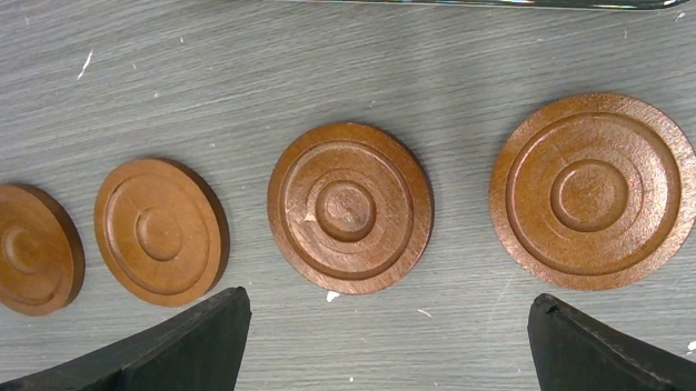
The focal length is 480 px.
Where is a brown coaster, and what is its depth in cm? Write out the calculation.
Position in the image: (596, 186)
Opposite edges: (594, 94), (594, 289)
Apparent size = 289 − 94 = 195 px
Physical size ≈ 10.7 cm
Depth = focal length × physical size ÷ apparent size = 480 × 10.7 ÷ 195 = 26.3 cm
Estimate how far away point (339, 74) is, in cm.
29.4
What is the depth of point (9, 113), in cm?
36.8
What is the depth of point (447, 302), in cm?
31.1
